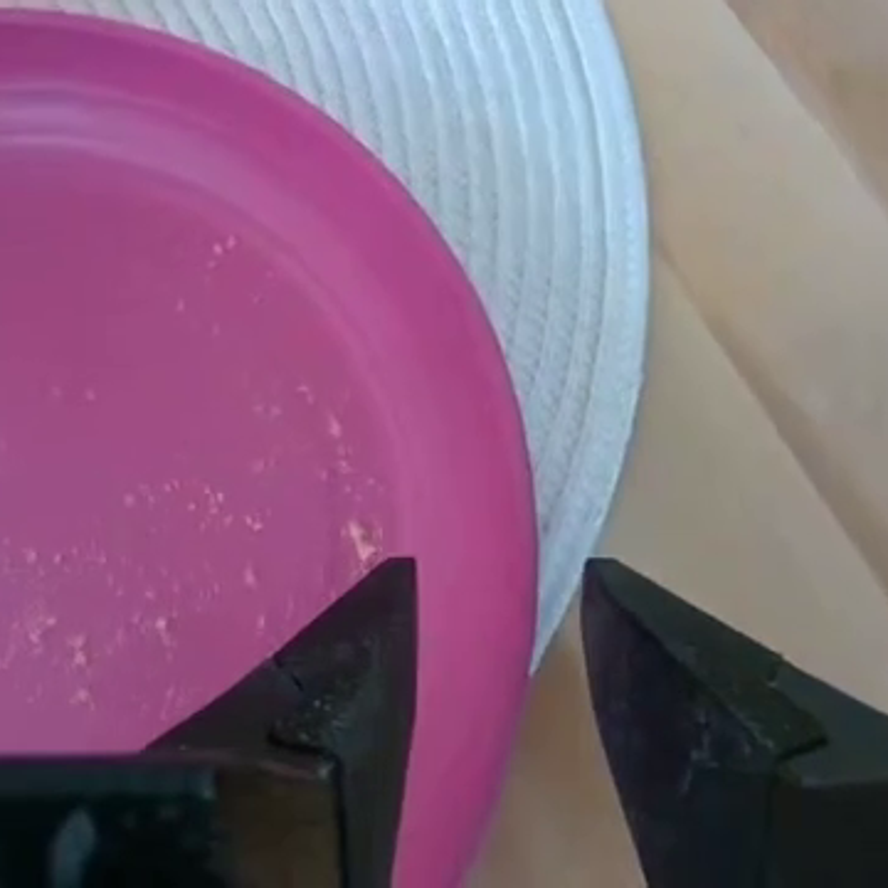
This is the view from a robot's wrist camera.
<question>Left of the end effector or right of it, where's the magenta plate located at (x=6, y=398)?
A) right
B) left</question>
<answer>B)</answer>
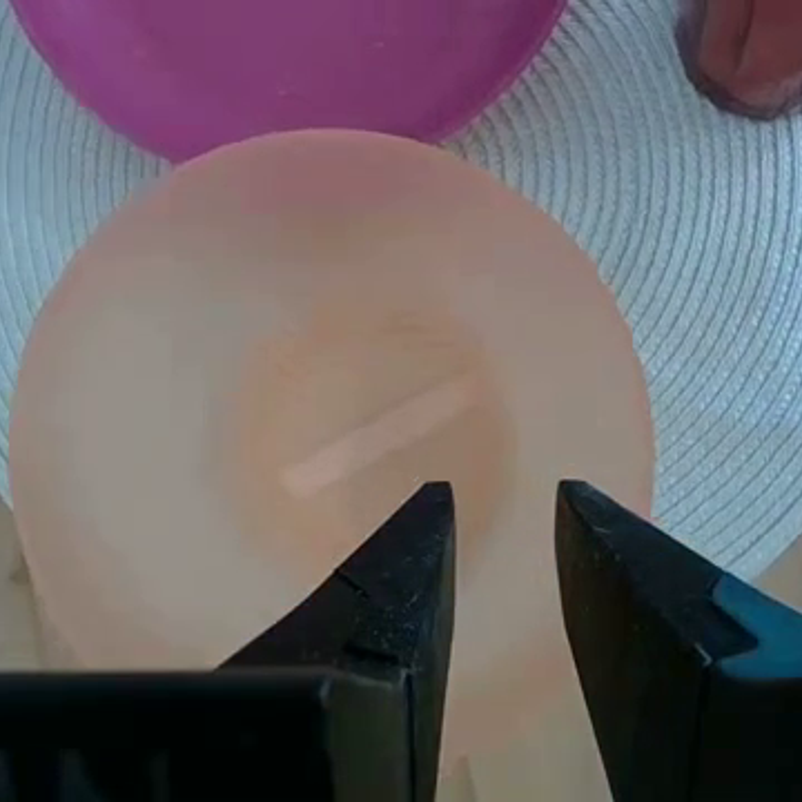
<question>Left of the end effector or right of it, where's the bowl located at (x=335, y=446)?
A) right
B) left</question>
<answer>B)</answer>
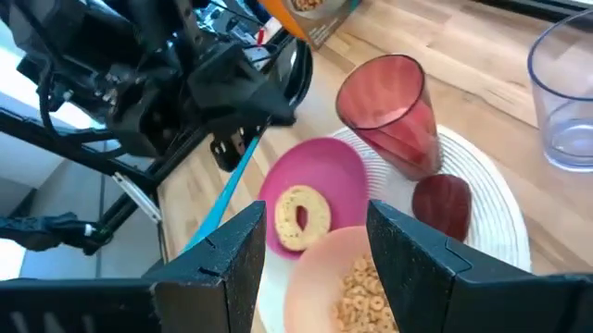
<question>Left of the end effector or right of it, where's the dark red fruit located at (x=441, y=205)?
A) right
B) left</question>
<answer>A)</answer>
